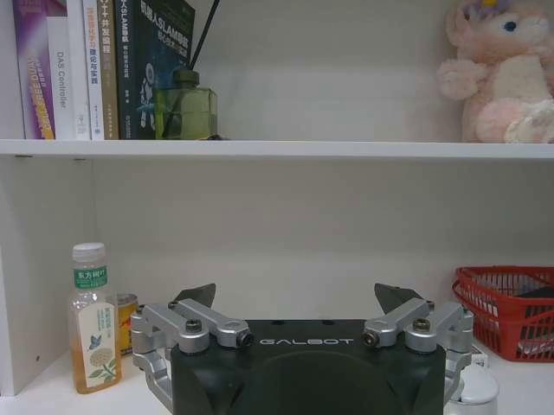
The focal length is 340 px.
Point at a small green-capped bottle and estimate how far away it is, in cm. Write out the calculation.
Pixel: (186, 112)
Opposite edges: (155, 104), (216, 104)
Size in pixels = 216 − 155 = 61 px
Real size ≈ 9.3 cm
Depth = focal length × real size ÷ size in pixels = 340 × 9.3 ÷ 61 = 51.8 cm
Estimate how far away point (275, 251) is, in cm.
68.5
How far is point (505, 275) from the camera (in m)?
0.690
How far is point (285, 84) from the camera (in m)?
0.647
